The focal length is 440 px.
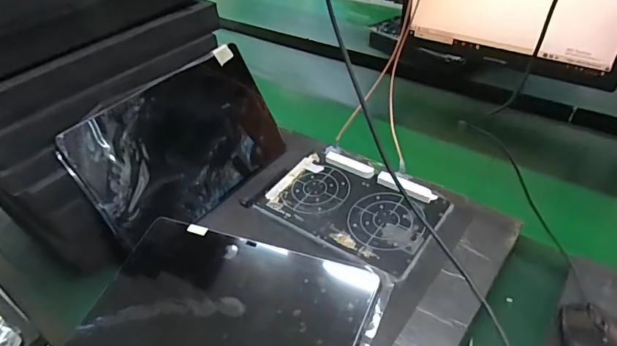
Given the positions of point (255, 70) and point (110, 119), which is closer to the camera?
point (110, 119)

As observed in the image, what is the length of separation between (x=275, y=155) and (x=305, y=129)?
0.704m

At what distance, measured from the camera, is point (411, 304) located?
0.440m

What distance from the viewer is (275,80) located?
1.249 metres

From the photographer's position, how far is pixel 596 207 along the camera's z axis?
0.600m

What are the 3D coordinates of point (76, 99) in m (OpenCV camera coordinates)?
(-0.246, -0.078, 0.466)

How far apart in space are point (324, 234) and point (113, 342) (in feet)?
0.803

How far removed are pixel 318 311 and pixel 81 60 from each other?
0.369 meters

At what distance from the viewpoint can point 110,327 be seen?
36.9cm

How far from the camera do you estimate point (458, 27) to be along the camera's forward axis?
77.1cm

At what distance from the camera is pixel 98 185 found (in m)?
0.474

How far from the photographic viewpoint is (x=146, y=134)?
51.3 centimetres

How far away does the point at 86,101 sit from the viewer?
471 mm

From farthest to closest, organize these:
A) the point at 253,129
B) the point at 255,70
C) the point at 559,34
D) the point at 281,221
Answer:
the point at 255,70, the point at 559,34, the point at 253,129, the point at 281,221

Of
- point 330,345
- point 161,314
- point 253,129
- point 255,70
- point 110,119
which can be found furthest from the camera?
point 255,70

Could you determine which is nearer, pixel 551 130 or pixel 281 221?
pixel 281 221

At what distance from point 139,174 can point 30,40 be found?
17.5 centimetres

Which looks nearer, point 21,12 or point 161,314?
point 161,314

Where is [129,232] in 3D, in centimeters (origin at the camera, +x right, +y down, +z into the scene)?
(-20.9, 7.0, 51.3)

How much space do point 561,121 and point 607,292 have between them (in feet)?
1.334

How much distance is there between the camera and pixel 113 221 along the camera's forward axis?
0.496 metres

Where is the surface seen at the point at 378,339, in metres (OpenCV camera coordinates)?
(0.066, 0.157, 0.414)

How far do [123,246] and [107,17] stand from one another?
0.894ft
